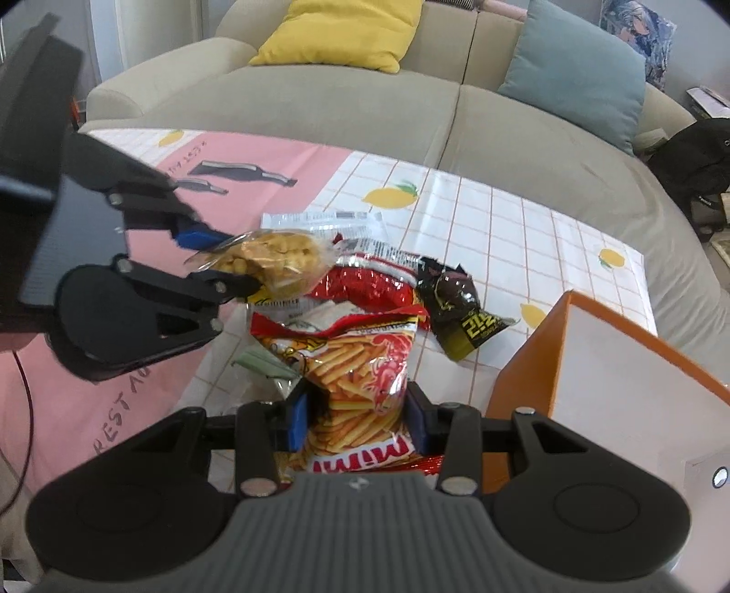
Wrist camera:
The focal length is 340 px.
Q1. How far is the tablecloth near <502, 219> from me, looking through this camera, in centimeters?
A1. 41.9 cm

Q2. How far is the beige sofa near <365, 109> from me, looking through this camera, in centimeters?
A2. 59.4 cm

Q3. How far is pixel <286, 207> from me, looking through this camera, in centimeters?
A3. 39.3 cm

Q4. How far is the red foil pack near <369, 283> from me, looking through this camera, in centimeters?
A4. 29.6 cm

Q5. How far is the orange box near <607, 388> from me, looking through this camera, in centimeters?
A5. 15.6 cm

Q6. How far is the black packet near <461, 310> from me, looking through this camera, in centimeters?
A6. 28.8 cm

